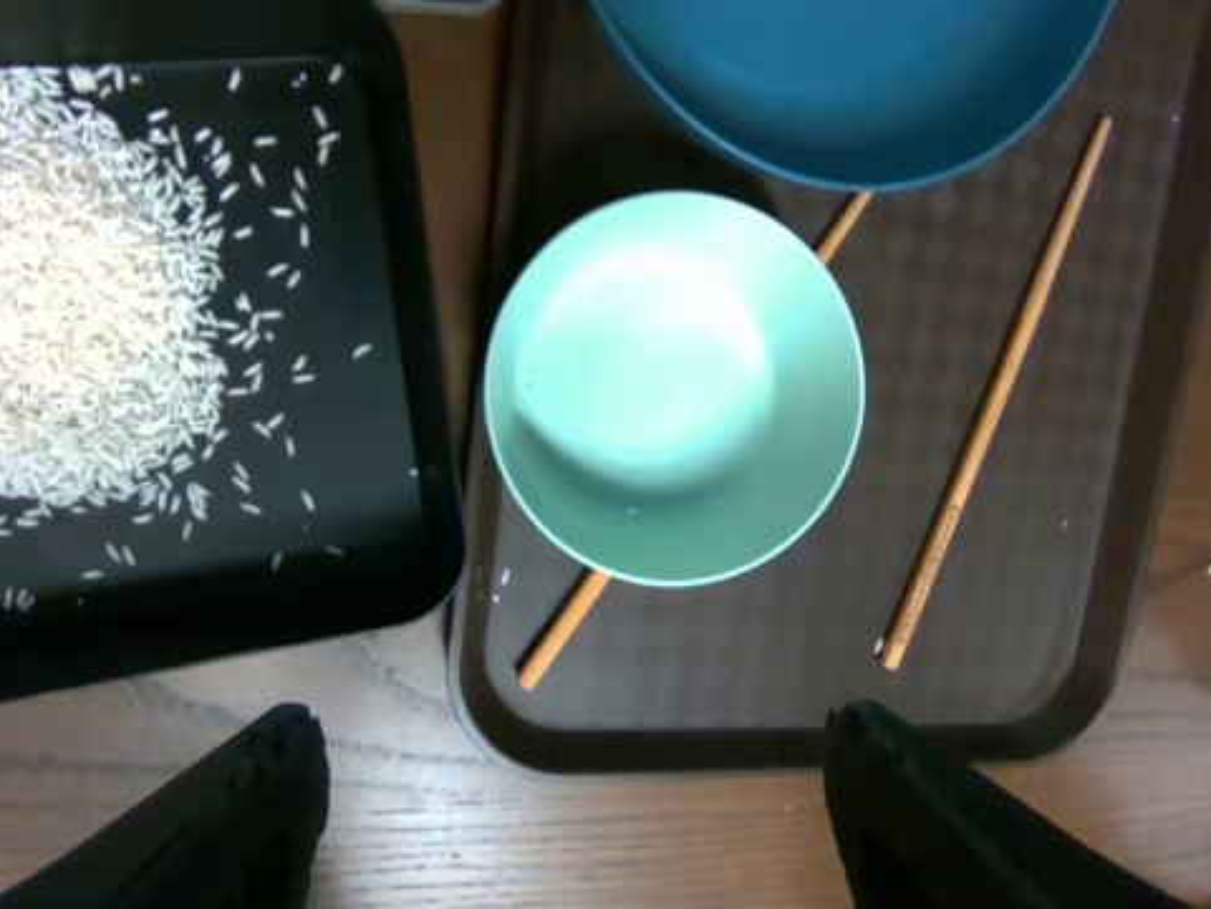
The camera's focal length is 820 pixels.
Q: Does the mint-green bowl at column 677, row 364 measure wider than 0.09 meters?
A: Yes
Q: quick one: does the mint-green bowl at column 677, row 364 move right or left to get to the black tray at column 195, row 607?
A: Left
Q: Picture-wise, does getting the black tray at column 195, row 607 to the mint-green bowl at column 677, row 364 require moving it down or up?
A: Up
